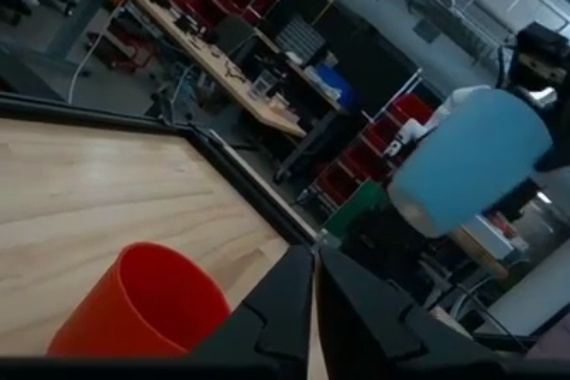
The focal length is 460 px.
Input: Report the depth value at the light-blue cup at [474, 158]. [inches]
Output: Roughly 12.8 inches from the viewpoint.
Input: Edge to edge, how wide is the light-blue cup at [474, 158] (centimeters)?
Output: It's about 6.9 centimeters across.
